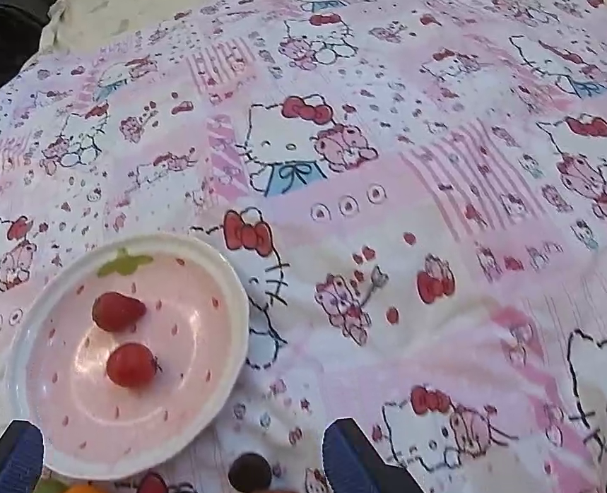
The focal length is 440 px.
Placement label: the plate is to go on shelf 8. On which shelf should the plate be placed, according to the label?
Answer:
Shelf 8
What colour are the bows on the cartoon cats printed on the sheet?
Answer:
Red
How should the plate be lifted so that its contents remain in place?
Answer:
Grip it securely by the rim and keep it level while lifting slowly.
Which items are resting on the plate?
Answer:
Two small fruit-like items
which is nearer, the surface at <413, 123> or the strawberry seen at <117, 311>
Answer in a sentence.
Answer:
The strawberry seen at <117, 311> is nearer.
